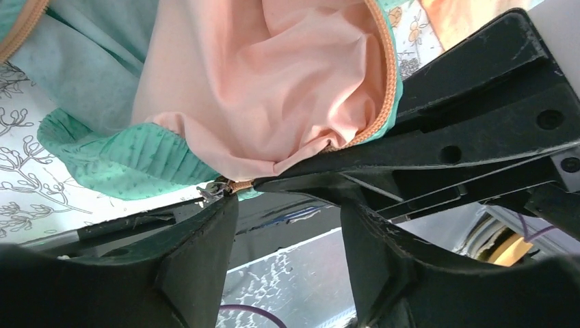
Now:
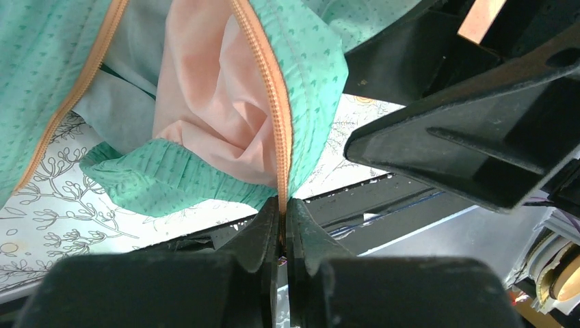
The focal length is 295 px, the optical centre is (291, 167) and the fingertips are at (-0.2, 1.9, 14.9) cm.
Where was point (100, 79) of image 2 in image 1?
[46, 25]
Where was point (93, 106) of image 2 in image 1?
[37, 58]
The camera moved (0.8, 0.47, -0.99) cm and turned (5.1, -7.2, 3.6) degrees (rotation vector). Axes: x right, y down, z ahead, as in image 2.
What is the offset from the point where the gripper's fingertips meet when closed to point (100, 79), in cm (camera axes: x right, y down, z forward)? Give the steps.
Match in image 1: (46, 25)
Lens distortion: small
With the camera's turn undone = (46, 25) rotated by (-5.1, 7.2, -3.6) degrees = (103, 79)
Disparity in x = 103 − 100 = 3 px, too small to triangulate
Estimated depth ≈ 17.3 cm
Right of the camera = (x − centre x) × depth / focal length = (100 − 291) × 17.3 / 295 = -11.2 cm
Down from the camera = (y − centre y) × depth / focal length = (79 − 167) × 17.3 / 295 = -5.2 cm
From the fingertips = (right, down, depth) − fingertips = (-11.2, -5.2, 17.3) − (-0.2, 1.9, 14.9) = (-11.0, -7.1, 2.4) cm
If I closed now, would that point be between the fingertips? no
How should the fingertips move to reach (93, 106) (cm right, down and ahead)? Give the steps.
Match in image 1: (37, 58)
Lens distortion: small
With the camera's turn undone = (37, 58) rotated by (-5.1, 7.2, -3.6) degrees = (96, 108)
Disparity in x = 96 − 93 = 3 px, too small to triangulate
Estimated depth ≈ 17.7 cm
Right of the camera = (x − centre x) × depth / focal length = (93 − 291) × 17.7 / 295 = -11.9 cm
Down from the camera = (y − centre y) × depth / focal length = (106 − 167) × 17.7 / 295 = -3.7 cm
From the fingertips = (right, down, depth) − fingertips = (-11.9, -3.7, 17.7) − (-0.2, 1.9, 14.9) = (-11.7, -5.6, 2.8) cm
If I closed now, would that point be between the fingertips? no
